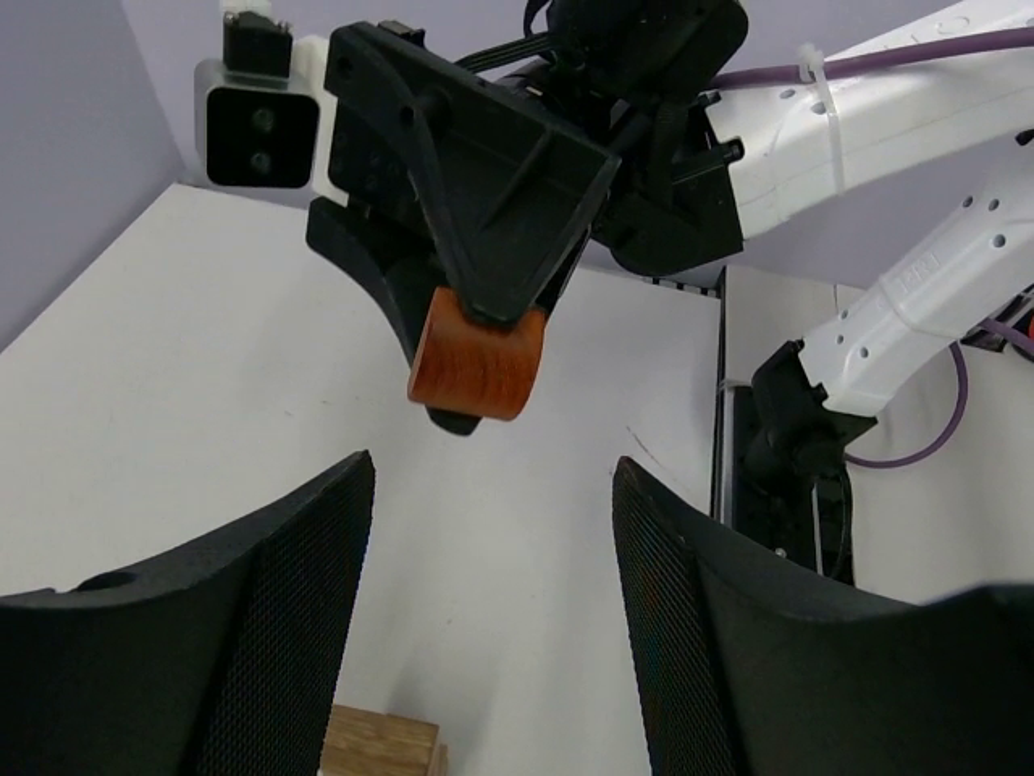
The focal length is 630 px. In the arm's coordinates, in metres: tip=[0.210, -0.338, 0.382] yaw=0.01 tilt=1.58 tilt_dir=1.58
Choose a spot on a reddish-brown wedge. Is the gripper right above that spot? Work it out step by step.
Reddish-brown wedge: at (472, 371)
Spot straight below the gripper: (477, 762)
Error right in the picture ≈ -0.005 m
Error up in the picture ≈ 0.025 m
Picture right, in the arm's axes = (cos(yaw), sin(yaw)) = (cos(0.01), sin(0.01)) = (1.000, 0.010)
Picture up, in the arm's axes = (-sin(yaw), cos(yaw)) = (-0.010, 1.000)
Move = error right × picture right + error up × picture up = -0.005 × (1.000, 0.010) + 0.025 × (-0.010, 1.000) = (-0.005, 0.025) m
Target = tip + move = (0.210, -0.338) + (-0.005, 0.025) = (0.205, -0.313) m
Distance to move = √((-0.005)² + 0.025²) = 0.025 m
Lined up (within 0.02 m)? 0.025 ≥ 0.02, so no
